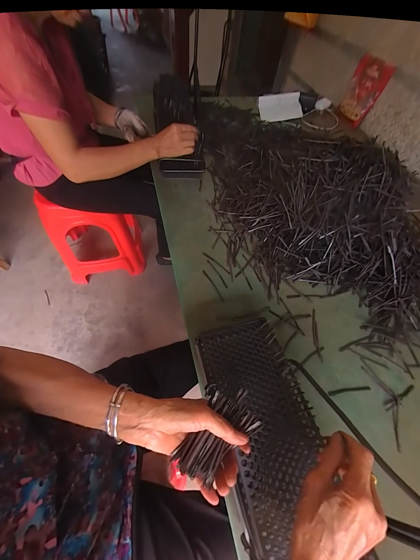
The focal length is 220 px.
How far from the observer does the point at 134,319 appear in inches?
44.61

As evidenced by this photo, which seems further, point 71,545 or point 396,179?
point 396,179

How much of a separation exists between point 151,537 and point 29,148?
3.214ft

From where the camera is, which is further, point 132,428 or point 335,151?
point 335,151

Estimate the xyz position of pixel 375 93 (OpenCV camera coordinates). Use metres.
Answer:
(0.716, -0.808, 0.954)

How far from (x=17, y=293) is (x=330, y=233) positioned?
1.501 m

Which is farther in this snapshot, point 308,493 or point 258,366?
point 258,366

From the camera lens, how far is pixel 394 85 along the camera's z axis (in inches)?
35.90

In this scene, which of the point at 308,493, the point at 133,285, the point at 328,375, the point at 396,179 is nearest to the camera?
the point at 308,493

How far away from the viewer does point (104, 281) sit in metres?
1.229

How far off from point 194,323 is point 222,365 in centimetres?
14.3

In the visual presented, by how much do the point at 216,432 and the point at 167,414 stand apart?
0.067 metres

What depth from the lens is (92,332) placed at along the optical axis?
108.6 cm

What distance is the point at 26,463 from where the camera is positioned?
0.244 meters

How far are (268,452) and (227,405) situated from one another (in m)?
0.175

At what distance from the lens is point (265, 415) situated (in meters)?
0.341

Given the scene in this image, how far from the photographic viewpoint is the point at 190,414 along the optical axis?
272 mm

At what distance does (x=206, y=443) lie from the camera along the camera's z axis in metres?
0.281

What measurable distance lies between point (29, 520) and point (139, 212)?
34.12 inches

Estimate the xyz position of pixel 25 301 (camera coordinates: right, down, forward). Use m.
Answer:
(-0.988, 0.115, 1.180)

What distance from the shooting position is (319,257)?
60.1 centimetres

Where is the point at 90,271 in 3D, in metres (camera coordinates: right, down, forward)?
(-0.622, -0.043, 1.144)

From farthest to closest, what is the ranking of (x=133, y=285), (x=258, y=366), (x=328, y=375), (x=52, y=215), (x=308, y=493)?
(x=133, y=285) > (x=52, y=215) > (x=328, y=375) > (x=258, y=366) > (x=308, y=493)
